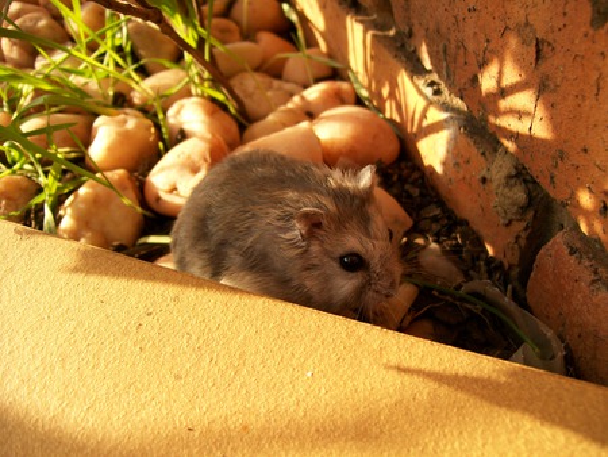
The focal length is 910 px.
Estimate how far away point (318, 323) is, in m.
0.25
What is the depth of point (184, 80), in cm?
40.0
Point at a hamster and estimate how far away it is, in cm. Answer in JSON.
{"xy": [291, 234], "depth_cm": 32.8}
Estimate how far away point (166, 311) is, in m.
0.26
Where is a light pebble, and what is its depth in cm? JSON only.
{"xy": [291, 143], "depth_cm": 36.4}
